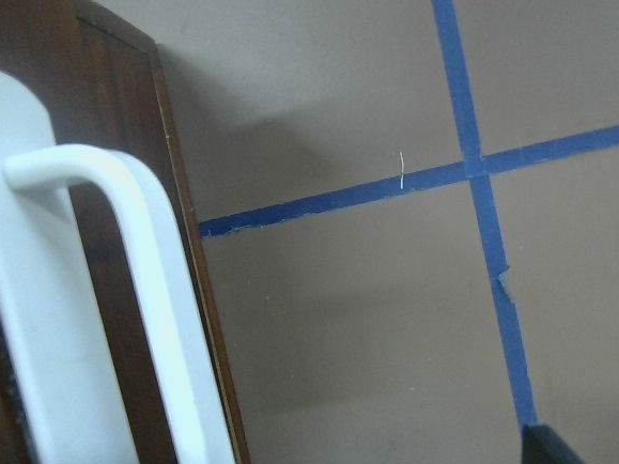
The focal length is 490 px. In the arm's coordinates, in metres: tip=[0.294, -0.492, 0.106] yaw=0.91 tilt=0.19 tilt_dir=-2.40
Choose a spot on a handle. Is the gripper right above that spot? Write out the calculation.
Handle: at (145, 321)
Going straight down, the gripper lands at: (391, 352)
Offset right in the image ≈ -0.042 m
Offset up in the image ≈ 0.049 m
Image right, in the arm's axes = (cos(yaw), sin(yaw)) = (cos(0.91), sin(0.91)) = (0.614, 0.790)
Image up, in the arm's axes = (-sin(yaw), cos(yaw)) = (-0.790, 0.614)
Move = offset right · image right + offset up · image up = -0.042 · (0.614, 0.790) + 0.049 · (-0.790, 0.614) = (-0.064, -0.003) m
Target = tip + move = (0.294, -0.492) + (-0.064, -0.003) = (0.230, -0.495) m
Length of the move = √((-0.064)² + (-0.003)²) = 0.064 m
Lined up (within 0.02 m)? 0.064 ≥ 0.02, so no
